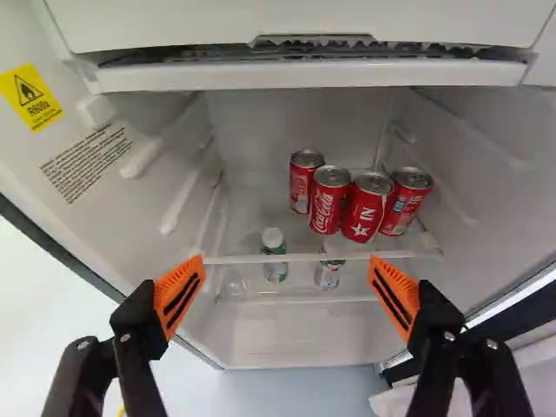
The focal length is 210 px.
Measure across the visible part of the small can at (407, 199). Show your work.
Physical size ≈ 10.6 cm
Opposite edges: (400, 234), (415, 167)
Apparent size = √((415 - 400)² + (234 - 167)²) = 69 px
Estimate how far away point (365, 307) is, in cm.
61.6
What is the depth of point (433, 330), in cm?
11.0
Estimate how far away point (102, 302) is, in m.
0.65
